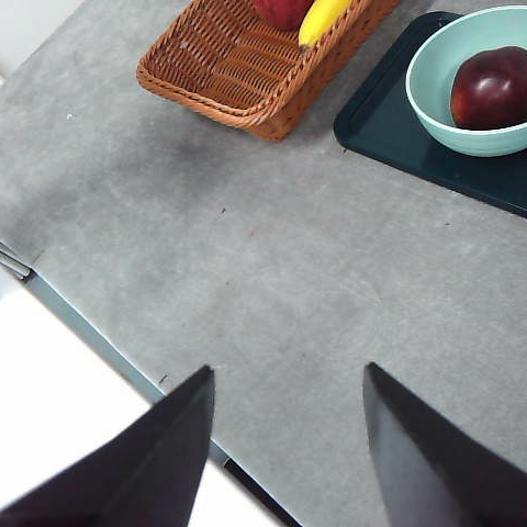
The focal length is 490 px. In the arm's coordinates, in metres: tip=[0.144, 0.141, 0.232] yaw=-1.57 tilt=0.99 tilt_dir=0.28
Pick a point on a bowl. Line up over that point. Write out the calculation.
Bowl: pixel (443, 56)
Going straight down, the gripper lands at: (427, 495)
Error right in the image ≈ 0.063 m
Error up in the image ≈ 0.305 m
Image right, in the arm's axes = (cos(yaw), sin(yaw)) = (cos(-1.57), sin(-1.57)) = (0.001, -1.000)
Image up, in the arm's axes = (-sin(yaw), cos(yaw)) = (1.000, 0.001)
Move = error right · image right + error up · image up = 0.063 · (0.001, -1.000) + 0.305 · (1.000, 0.001) = (0.305, -0.063) m
Target = tip + move = (0.144, 0.141) + (0.305, -0.063) = (0.449, 0.078) m
Distance to move = √(0.305² + (-0.063)²) = 0.311 m
Lined up before the move (within 0.02 m)? 0.311 ≥ 0.02, so no
